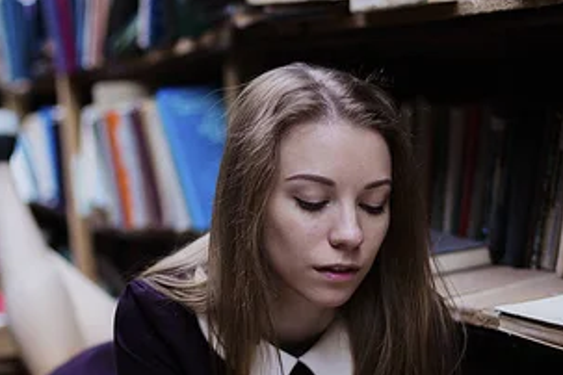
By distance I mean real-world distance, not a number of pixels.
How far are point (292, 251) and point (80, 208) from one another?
5.53ft

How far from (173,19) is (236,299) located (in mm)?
1003

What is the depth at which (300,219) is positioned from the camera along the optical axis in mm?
1118

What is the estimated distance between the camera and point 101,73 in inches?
110

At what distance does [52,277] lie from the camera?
2.13m

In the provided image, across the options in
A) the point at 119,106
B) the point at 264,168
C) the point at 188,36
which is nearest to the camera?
the point at 264,168

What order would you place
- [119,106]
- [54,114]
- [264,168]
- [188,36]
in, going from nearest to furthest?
[264,168] < [188,36] < [119,106] < [54,114]

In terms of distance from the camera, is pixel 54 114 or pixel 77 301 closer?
pixel 77 301

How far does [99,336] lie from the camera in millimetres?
2104

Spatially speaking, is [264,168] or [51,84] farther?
[51,84]

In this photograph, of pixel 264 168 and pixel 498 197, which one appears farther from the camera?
pixel 498 197

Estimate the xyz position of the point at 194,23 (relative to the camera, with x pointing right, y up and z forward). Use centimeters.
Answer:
(-16, 30, 204)

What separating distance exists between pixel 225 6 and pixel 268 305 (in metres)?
0.86

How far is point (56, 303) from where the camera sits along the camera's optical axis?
2083 millimetres

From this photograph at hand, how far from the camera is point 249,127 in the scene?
3.85ft

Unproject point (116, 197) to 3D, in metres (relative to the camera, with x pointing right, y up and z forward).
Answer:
(-0.37, -0.02, 2.50)

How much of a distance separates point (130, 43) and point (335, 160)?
51.5 inches

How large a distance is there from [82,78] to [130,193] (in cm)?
60

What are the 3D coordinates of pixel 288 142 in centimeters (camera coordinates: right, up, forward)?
(1, 5, 114)

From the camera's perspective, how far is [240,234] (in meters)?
1.17

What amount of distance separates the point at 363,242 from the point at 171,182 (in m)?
1.12

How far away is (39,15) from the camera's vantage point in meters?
3.06

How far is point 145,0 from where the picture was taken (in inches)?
84.7
